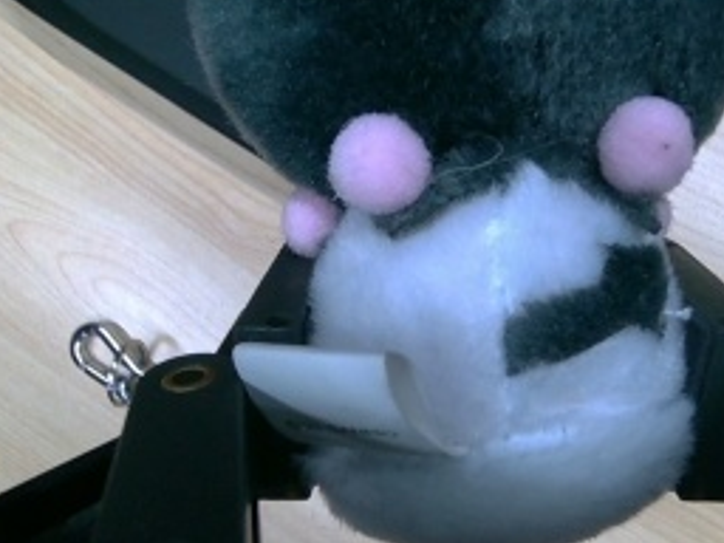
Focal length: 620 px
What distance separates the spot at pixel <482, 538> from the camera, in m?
0.070 meters
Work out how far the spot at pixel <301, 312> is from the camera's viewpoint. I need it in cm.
8.5 centimeters
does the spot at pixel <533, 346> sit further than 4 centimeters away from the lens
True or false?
true
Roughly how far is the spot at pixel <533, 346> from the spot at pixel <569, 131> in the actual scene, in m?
0.025 meters
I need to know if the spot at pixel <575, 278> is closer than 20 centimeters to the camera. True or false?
true
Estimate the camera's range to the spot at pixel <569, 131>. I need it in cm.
7.0 centimeters
